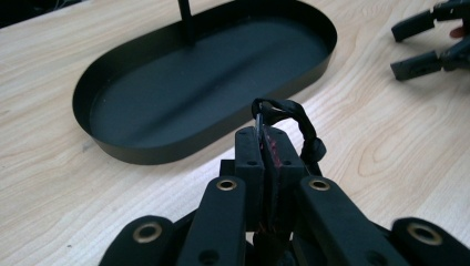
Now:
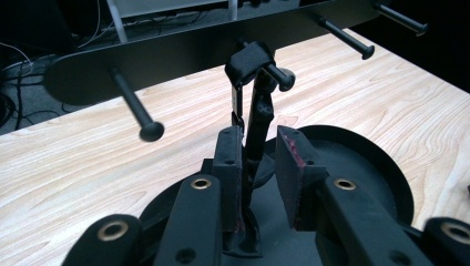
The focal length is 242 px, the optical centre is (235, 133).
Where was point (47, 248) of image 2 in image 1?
[7, 114]
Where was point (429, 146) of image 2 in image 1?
[365, 12]
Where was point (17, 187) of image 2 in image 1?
out of view
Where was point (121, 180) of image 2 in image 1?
[73, 63]
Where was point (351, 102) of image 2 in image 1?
out of view
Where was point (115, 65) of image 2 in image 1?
moved
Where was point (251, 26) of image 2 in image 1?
out of view
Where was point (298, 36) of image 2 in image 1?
out of view
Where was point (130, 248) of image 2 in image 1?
on the gripper
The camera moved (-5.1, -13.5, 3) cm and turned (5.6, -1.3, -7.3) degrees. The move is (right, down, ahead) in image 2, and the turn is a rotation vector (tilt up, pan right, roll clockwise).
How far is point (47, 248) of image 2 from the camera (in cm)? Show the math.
In image 1: (7, 114)
Lens distortion: small
Without the rotation = (7, 114) rotated by (-5.6, 1.3, 7.3) degrees = (22, 110)
Parallax in y = 110 - 248 = -138 px
Pixels from centre = 110 - 133 = -23 px
Depth = (focal length * move down - pixels from centre * move ahead) / parallax = (242 * (-13.5) - (-23) * 3) / (-138) = (-3267 - (-69)) / (-138) = -3198 / (-138) = 23.2 cm
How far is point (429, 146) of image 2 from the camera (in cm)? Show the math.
In image 1: (365, 12)
Lens distortion: small
Without the rotation = (365, 12) rotated by (-5.6, 1.3, 7.3) degrees = (379, 56)
Parallax in y = 56 - 146 = -90 px
Pixels from centre = 56 - 133 = -77 px
Depth = (focal length * move down - pixels from centre * move ahead) / parallax = (242 * (-13.5) - (-77) * 3) / (-90) = (-3267 - (-231)) / (-90) = -3036 / (-90) = 33.7 cm
